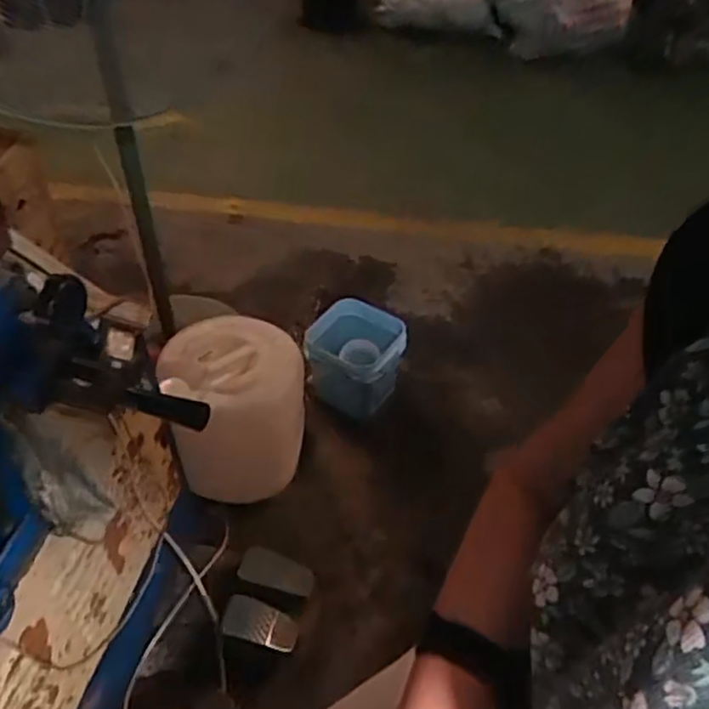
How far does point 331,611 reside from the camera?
131.4 centimetres

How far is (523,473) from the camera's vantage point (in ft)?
1.396

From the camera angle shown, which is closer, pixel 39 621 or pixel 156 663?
pixel 39 621

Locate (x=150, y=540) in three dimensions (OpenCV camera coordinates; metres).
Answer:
(-0.346, 0.314, 1.151)

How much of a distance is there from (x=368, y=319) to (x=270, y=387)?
0.429 meters

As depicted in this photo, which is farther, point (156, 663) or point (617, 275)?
point (617, 275)

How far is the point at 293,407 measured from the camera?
1413mm

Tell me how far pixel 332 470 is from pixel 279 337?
0.342 m

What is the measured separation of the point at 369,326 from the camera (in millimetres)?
1726

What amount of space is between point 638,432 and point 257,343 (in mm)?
1232

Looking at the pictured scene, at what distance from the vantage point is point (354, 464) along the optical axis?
1.630m

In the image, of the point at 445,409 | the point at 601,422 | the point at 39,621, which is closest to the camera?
the point at 601,422

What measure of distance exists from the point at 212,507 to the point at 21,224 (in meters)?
0.693

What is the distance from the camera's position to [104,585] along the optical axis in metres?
1.028

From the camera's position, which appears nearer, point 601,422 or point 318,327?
point 601,422

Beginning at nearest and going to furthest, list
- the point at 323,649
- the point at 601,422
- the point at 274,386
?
the point at 601,422 < the point at 323,649 < the point at 274,386

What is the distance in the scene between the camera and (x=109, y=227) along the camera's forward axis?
2.357 m

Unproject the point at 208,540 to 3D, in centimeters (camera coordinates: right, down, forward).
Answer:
(-30.2, 38.5, 140.9)

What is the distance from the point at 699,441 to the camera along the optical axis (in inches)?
9.92

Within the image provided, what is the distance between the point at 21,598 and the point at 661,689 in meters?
0.819

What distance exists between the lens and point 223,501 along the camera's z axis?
4.975 feet

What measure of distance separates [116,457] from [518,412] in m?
1.107

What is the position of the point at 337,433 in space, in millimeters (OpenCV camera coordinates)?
(-43, 195, 1689)
